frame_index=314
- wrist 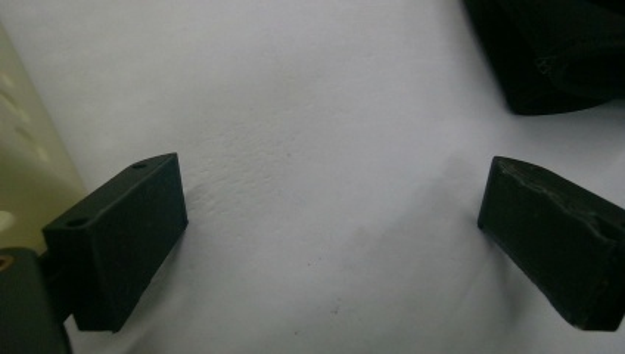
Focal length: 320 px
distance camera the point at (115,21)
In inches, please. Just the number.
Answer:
5.1
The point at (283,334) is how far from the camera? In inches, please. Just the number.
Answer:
3.4
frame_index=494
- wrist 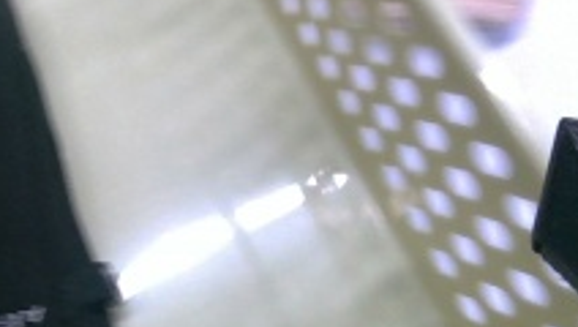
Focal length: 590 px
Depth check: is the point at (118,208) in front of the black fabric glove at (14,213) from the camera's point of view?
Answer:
nope
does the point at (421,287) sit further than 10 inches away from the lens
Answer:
nope
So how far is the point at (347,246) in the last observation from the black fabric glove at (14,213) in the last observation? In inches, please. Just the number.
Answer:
4.3
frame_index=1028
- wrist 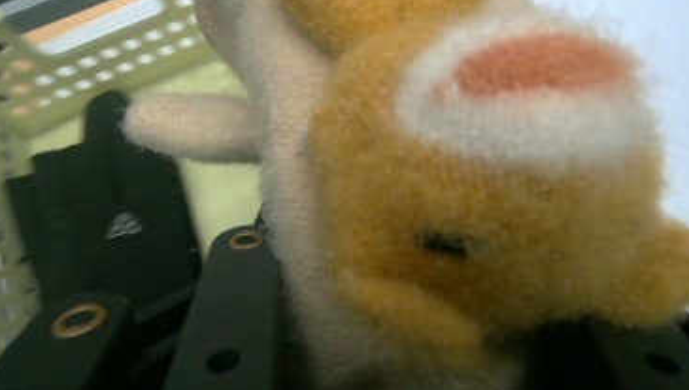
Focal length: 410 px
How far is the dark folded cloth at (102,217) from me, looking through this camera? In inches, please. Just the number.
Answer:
9.3
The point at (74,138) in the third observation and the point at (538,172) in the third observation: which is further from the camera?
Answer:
point at (74,138) in the third observation
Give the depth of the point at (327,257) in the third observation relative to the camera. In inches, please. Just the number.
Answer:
2.8
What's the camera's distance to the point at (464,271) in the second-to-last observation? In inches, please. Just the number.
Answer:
7.1
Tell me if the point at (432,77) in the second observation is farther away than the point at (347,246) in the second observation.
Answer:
nope
